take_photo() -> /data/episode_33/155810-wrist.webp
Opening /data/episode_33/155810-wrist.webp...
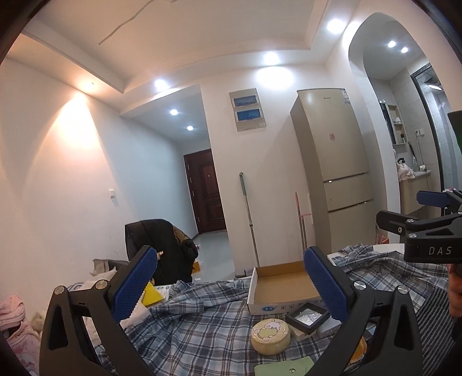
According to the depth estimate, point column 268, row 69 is six feet from the camera.
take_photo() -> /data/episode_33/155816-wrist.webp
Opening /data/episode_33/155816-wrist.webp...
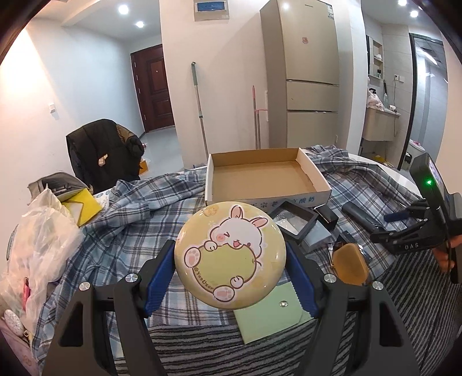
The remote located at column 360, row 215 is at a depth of one foot.
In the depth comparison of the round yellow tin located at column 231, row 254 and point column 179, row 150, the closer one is the round yellow tin located at column 231, row 254.
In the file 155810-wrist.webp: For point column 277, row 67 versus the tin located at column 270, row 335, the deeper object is point column 277, row 67.
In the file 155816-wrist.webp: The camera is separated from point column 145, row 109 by twelve feet.
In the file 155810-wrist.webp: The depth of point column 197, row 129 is twelve feet.
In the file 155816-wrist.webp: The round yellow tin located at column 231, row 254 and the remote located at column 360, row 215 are one foot apart.
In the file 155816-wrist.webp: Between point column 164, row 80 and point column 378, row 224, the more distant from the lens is point column 164, row 80.
